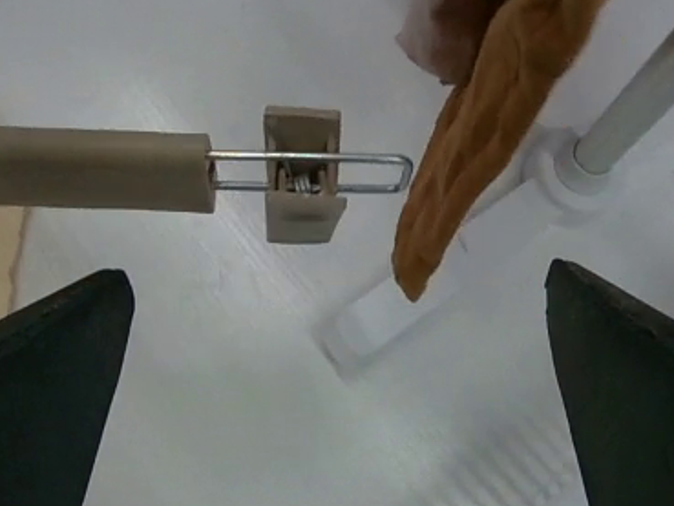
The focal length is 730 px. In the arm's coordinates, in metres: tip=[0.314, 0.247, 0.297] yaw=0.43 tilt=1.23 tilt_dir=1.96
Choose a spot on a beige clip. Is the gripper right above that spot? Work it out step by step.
Beige clip: pixel (304, 205)
Where the gripper would land: (302, 392)
Error right in the picture: about -0.006 m
Error up in the picture: about 0.028 m
Picture right, in the arm's axes = (cos(yaw), sin(yaw)) = (cos(0.43), sin(0.43)) = (0.909, 0.417)
Picture up, in the arm's axes = (-sin(yaw), cos(yaw)) = (-0.417, 0.909)
Move = error right * picture right + error up * picture up = -0.006 * (0.909, 0.417) + 0.028 * (-0.417, 0.909) = (-0.017, 0.023) m
New position = tip + move = (0.314, 0.247) + (-0.017, 0.023) = (0.297, 0.270) m
Distance to move = sqrt((-0.017)^2 + 0.023^2) = 0.029 m
Lined up (within 0.02 m)? 0.029 >= 0.02, so no
